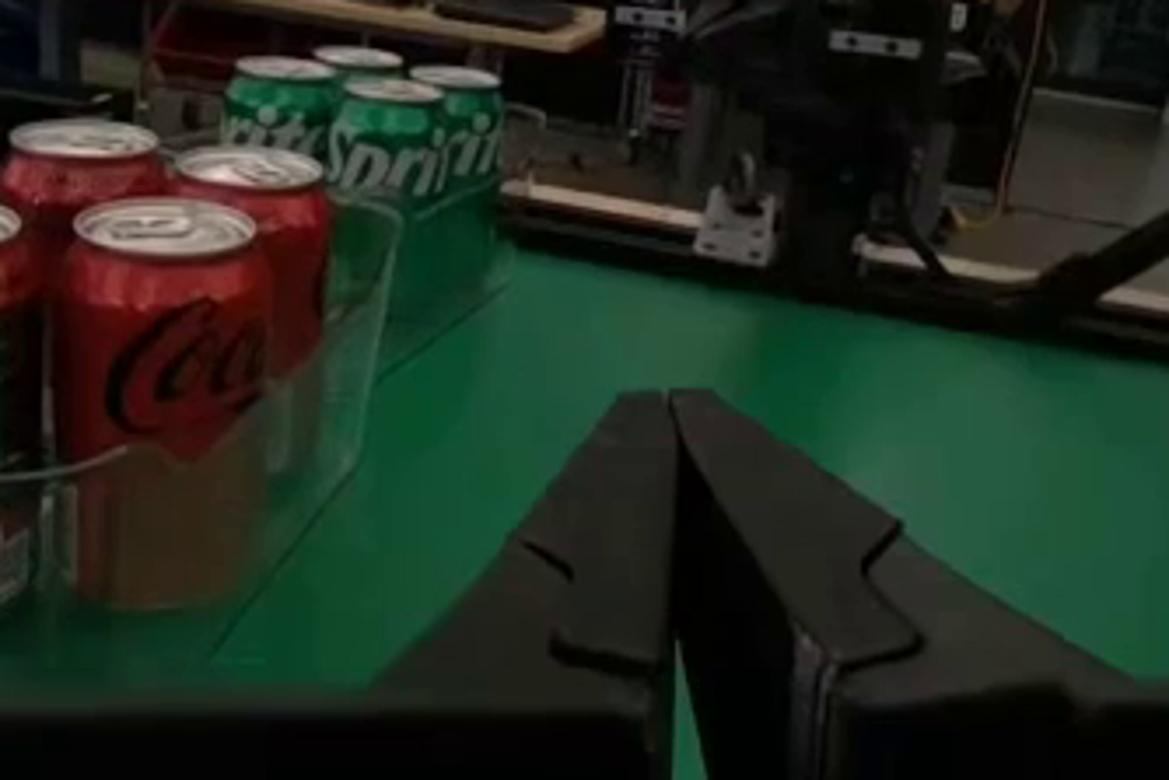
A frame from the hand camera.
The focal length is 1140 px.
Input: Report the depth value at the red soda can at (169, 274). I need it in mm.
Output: 332 mm
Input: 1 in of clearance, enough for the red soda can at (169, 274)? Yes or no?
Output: no
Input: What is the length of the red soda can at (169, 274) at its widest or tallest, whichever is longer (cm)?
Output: 12.9 cm
